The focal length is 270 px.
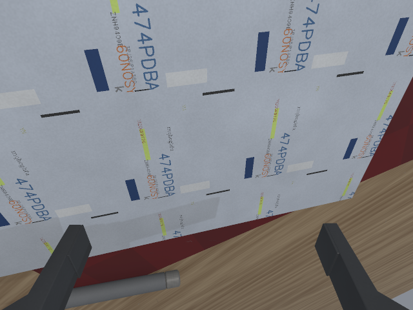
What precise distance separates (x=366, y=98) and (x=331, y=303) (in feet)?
0.977

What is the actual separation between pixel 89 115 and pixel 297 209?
0.137 m

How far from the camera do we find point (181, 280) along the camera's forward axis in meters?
0.198

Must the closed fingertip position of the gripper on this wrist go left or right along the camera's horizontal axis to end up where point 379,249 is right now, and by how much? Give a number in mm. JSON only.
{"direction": "right", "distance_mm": 166}

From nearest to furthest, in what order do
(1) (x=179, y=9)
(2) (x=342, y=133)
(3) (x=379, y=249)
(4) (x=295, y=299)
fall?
1. (1) (x=179, y=9)
2. (2) (x=342, y=133)
3. (3) (x=379, y=249)
4. (4) (x=295, y=299)

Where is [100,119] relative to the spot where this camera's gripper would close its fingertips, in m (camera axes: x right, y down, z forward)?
(-0.039, -0.052, -0.026)

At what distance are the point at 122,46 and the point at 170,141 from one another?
43 mm

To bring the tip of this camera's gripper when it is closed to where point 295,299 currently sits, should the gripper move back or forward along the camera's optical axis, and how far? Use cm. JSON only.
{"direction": "forward", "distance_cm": 15.8}

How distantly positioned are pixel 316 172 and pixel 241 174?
0.048 metres

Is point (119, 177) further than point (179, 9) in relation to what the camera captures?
Yes

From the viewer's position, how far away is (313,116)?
126 mm

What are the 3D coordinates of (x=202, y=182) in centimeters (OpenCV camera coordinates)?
(-0.2, 1.4, 13.7)

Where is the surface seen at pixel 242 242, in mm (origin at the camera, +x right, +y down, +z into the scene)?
(25, 60, 184)

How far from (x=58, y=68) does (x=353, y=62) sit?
113 mm

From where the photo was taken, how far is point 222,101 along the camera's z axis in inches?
4.30

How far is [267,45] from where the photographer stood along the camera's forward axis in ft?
0.323

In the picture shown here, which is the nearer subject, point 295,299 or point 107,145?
point 107,145

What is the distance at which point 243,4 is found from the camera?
88mm

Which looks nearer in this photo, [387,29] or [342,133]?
[387,29]

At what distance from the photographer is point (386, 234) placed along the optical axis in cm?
23.4

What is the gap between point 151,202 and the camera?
0.137 meters

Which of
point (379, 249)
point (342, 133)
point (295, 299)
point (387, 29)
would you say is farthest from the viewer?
point (295, 299)

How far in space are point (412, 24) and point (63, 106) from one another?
5.46 inches

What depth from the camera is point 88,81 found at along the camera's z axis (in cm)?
9.1

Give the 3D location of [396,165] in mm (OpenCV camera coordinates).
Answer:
(121, 7, 170)

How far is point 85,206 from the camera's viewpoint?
12.8cm

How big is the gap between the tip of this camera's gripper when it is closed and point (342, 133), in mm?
88
